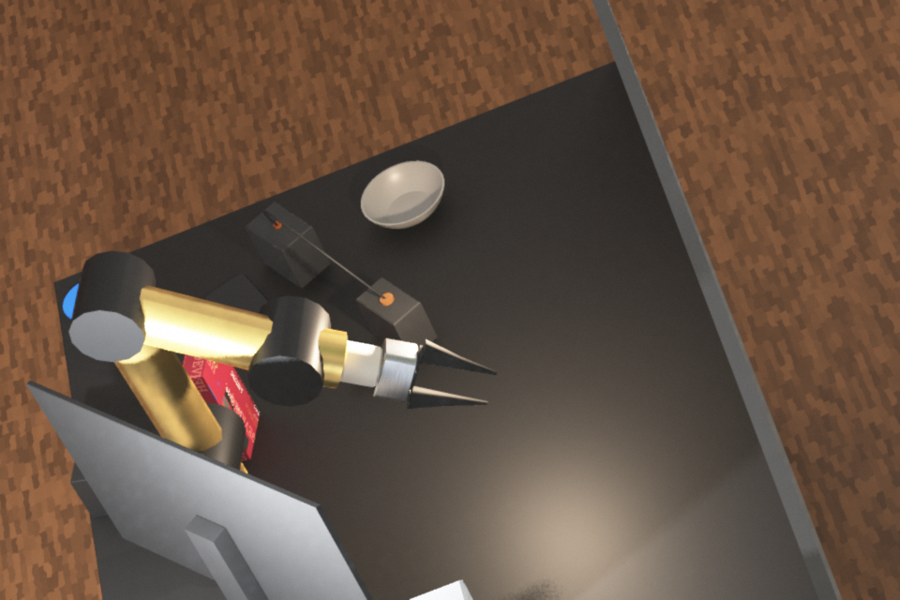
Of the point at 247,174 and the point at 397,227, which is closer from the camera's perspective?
the point at 397,227

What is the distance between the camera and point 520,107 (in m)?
5.06

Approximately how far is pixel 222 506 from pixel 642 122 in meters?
0.79

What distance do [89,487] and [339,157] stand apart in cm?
194.1

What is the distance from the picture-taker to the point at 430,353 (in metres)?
4.30

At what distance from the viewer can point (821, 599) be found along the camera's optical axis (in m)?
3.76

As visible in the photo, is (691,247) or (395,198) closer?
(691,247)

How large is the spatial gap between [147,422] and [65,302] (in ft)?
1.44

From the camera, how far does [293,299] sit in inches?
169.32

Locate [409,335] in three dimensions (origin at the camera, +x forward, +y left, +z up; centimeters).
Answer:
(472.7, 6.0, -5.1)

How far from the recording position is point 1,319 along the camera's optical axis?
21.426 feet

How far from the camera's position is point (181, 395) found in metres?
4.37

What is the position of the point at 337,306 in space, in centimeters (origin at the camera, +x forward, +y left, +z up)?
(488.5, 16.9, -0.9)

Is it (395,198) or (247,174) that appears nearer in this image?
(395,198)

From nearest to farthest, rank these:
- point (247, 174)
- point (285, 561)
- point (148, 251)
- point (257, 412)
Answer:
point (285, 561) → point (257, 412) → point (148, 251) → point (247, 174)

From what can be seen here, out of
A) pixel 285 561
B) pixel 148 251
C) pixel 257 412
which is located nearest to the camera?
pixel 285 561

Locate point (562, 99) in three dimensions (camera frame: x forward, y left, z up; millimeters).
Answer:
(5039, -175, 312)

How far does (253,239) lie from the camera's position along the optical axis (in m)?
4.96

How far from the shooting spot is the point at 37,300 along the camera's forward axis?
653.4 cm

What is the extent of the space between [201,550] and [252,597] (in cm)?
10.0

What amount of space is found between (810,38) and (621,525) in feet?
6.98

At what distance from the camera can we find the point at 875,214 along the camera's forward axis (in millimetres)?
5927

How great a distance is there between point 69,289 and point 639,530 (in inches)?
46.27
